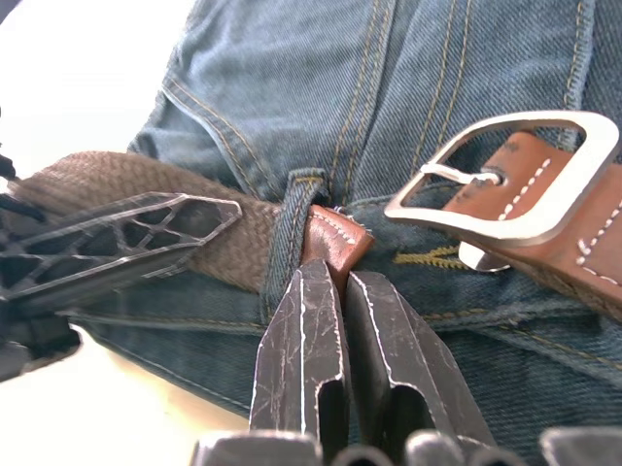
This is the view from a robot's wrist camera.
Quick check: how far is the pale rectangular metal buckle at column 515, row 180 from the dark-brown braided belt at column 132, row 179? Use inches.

Straight line: 5.0 in.

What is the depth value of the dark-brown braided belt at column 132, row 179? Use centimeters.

Around 14.1 cm.

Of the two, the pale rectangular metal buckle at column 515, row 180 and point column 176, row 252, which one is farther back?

Point column 176, row 252 sits farther back.

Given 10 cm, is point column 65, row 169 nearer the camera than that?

nope

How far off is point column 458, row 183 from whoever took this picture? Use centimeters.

10.7 cm or so.

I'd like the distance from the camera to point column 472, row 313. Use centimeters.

It's roughly 9.5 cm from the lens.

